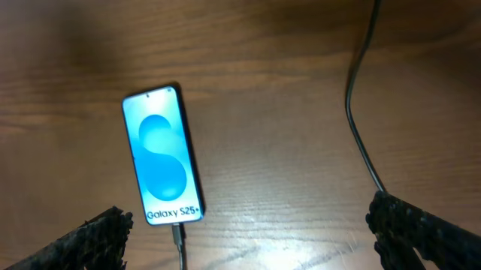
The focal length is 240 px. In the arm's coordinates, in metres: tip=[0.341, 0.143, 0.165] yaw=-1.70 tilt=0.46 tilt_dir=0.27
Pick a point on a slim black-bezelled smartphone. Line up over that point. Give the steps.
Slim black-bezelled smartphone: at (161, 154)
Spot straight below the gripper: (269, 164)
Offset right in the picture ≈ -0.124 m
Offset up in the picture ≈ 0.009 m
Picture right, in the arm's axes = (cos(yaw), sin(yaw)) = (cos(-1.70), sin(-1.70)) = (-0.129, -0.992)
Picture up, in the arm's axes = (-sin(yaw), cos(yaw)) = (0.992, -0.129)
Move = offset right × picture right + offset up × picture up = -0.124 × (-0.129, -0.992) + 0.009 × (0.992, -0.129) = (0.025, 0.122) m
Goal = tip + move = (0.341, 0.143) + (0.025, 0.122) = (0.366, 0.265) m
Distance to move = √(0.025² + 0.122²) = 0.125 m
Lined up to begin with (within 0.02 m)? 0.125 ≥ 0.02, so no
